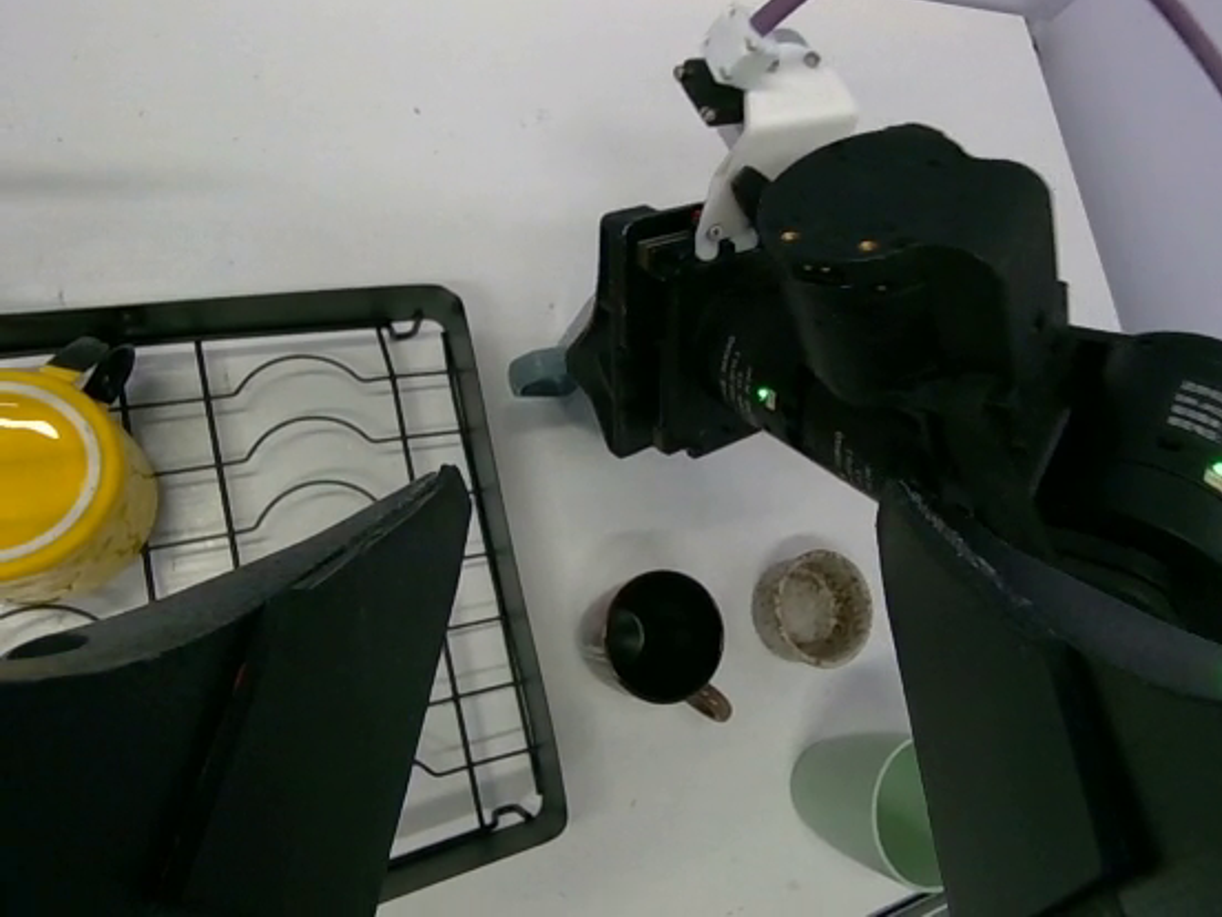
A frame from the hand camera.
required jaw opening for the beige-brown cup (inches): 3.1
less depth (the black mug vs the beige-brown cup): black mug
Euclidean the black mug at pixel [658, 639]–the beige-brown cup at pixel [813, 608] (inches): 5.0
